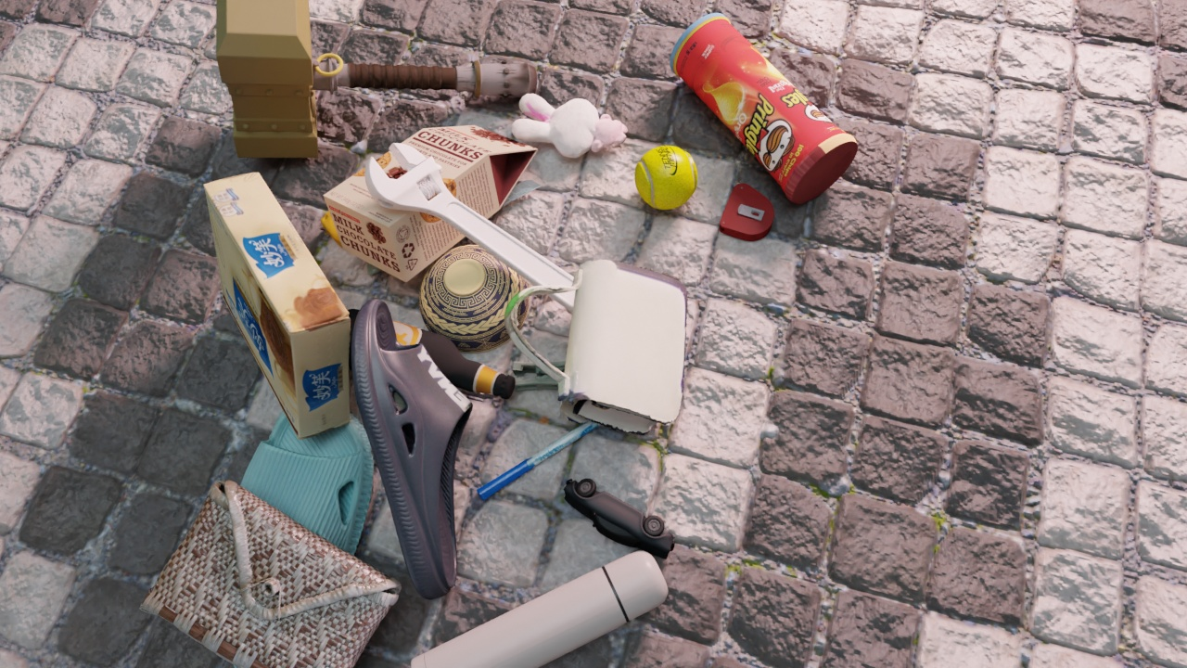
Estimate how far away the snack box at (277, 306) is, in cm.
79.2
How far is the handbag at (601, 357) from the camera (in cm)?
79.5
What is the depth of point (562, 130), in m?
0.919
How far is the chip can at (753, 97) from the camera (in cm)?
90.5
